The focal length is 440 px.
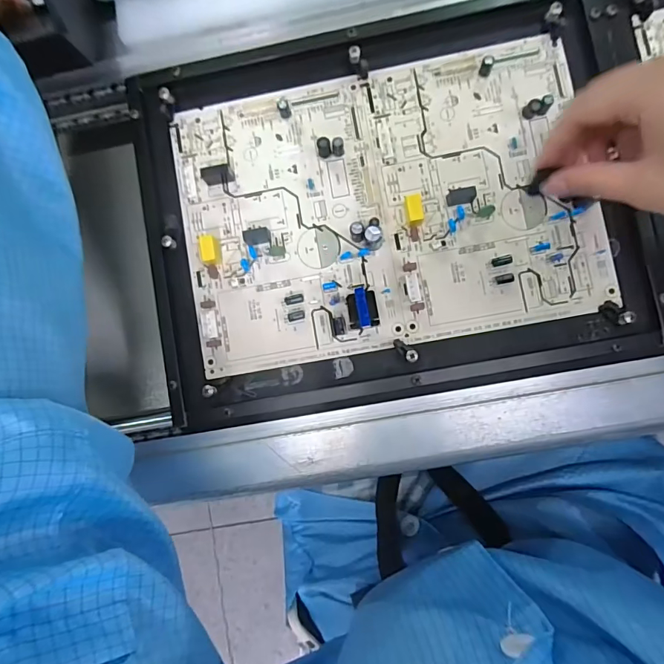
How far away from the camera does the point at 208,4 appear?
32.1cm

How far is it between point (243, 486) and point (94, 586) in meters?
0.129

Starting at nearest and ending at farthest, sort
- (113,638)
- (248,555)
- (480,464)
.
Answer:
(113,638) < (480,464) < (248,555)

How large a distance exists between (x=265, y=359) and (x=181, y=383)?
0.198 ft

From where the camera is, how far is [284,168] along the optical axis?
0.323 metres

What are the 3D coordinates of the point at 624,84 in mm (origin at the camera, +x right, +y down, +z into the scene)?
(134, -114, 203)

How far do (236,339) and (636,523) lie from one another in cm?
36.8

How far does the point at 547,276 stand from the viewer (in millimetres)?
304

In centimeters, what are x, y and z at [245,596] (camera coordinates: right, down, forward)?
(-20.0, 61.1, 102.2)

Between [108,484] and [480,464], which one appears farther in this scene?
[480,464]

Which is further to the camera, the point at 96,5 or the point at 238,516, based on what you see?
the point at 238,516

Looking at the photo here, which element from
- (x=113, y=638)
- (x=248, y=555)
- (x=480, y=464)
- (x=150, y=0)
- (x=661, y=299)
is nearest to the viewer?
(x=113, y=638)

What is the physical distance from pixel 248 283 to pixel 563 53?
10.88 inches

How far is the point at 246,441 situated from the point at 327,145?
21.5cm

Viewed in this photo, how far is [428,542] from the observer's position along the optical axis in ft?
1.341

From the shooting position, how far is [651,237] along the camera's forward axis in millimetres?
293

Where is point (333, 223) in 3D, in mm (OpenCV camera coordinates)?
(1, -78, 319)

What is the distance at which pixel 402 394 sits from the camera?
306 mm

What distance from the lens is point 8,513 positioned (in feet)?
0.542

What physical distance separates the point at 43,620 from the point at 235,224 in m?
0.247

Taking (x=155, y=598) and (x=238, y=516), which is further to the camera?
(x=238, y=516)

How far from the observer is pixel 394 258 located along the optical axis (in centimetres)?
31.3

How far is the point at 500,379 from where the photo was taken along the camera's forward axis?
0.998 feet
